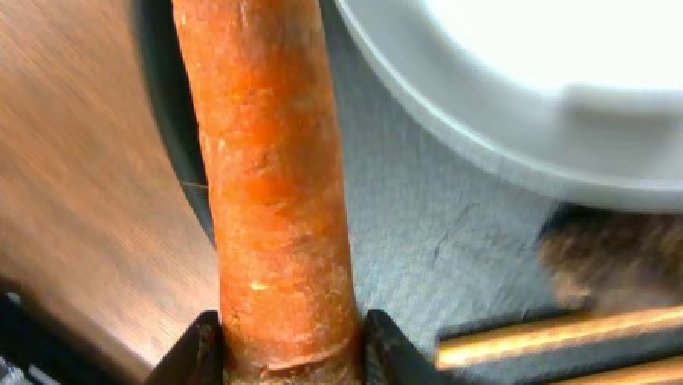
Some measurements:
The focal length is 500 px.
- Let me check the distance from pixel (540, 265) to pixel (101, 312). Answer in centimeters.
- About 18.6 cm.
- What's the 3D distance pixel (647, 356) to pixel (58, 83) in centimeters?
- About 23.2 cm.
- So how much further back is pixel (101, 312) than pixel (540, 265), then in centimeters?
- About 4.6 cm.
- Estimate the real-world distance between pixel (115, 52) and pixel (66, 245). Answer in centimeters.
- About 9.4 cm.
